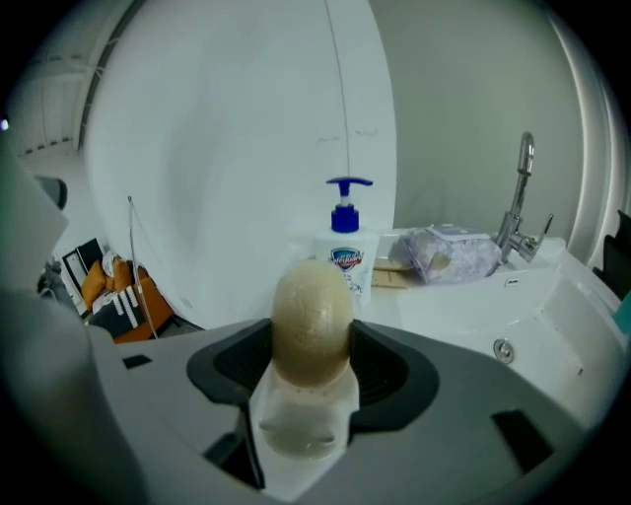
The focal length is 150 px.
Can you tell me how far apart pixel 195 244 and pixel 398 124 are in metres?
0.799

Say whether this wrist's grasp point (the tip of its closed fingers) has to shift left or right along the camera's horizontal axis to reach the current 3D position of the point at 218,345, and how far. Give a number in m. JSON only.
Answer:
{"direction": "left", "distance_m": 0.035}

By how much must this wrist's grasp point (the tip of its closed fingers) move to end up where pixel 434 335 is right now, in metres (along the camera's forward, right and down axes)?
(0.041, 0.165, 0.058)

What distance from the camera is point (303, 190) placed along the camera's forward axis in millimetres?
314

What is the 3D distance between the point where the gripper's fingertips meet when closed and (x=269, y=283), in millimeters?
400

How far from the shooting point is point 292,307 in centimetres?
8.9

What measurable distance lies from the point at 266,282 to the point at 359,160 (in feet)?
1.429

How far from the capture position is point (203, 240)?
457 millimetres

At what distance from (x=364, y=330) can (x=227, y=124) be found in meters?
0.465

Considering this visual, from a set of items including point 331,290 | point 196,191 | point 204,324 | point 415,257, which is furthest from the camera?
point 204,324

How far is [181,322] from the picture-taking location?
103.1 cm

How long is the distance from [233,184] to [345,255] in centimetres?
35.1

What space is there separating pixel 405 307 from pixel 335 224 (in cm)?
16.6

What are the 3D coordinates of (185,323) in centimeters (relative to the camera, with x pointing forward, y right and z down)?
(102.1, -115.7, 65.4)

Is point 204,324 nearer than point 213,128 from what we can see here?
No

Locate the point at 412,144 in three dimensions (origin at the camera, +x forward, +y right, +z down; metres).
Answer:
(0.348, 0.303, -0.326)

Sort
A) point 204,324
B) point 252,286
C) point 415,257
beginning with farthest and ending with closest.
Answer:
point 204,324, point 252,286, point 415,257

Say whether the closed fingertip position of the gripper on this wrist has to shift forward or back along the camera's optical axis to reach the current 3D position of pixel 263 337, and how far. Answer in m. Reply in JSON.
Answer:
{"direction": "back", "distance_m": 0.026}

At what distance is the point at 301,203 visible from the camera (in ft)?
1.080

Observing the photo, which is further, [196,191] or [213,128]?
[196,191]

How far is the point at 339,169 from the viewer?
0.904 ft

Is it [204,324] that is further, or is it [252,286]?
[204,324]

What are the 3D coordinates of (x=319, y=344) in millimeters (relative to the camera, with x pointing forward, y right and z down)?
(81, 4, 56)

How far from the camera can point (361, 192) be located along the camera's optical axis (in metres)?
0.287

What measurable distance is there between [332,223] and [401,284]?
161 millimetres

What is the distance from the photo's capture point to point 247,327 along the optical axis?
75mm

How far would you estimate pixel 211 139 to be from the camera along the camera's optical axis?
0.946ft
